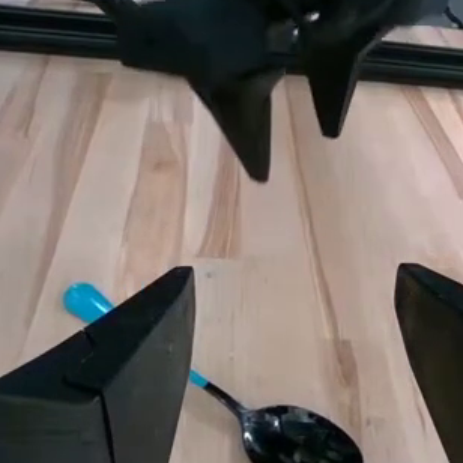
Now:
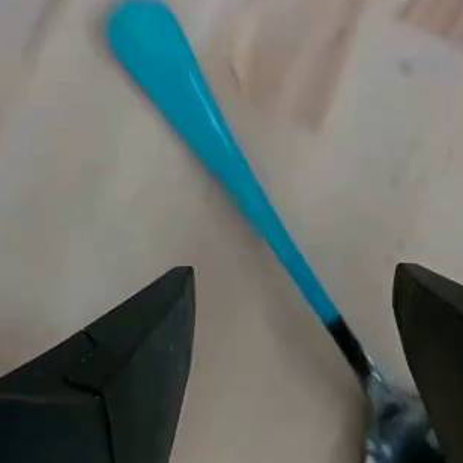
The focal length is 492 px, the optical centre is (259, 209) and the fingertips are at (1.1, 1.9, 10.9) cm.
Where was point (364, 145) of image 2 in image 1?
[200, 311]
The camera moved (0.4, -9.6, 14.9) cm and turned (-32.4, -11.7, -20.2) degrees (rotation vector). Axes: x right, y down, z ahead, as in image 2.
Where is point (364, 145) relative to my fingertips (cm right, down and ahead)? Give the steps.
Same point in image 1: (200, 311)
Lens distortion: small
Without the rotation = (200, 311) rotated by (32.4, 11.7, 20.2) degrees = (320, 19)
Parallax in y = 19 − 145 = -126 px
Pixels from centre = 19 − 209 = -190 px
Depth = (focal length × move down − pixels from centre × move ahead) ÷ parallax = (492 × (-9.6) − (-190) × 14.9) ÷ (-126) = (-4723.2 − (-2831)) ÷ (-126) = -1892.2 ÷ (-126) = 15.0 cm
Right of the camera = (x − centre x) × depth ÷ focal length = (364 − 259) × 15.0 ÷ 492 = 3.2 cm
Down from the camera = (y − centre y) × depth ÷ focal length = (145 − 209) × 15.0 ÷ 492 = -2.0 cm
From the fingertips = (right, down, depth) − fingertips = (3.2, -2.0, 15.0) − (1.1, 1.9, 10.9) = (2.1, -3.9, 4.1) cm
Is that point where the fingertips would close? no
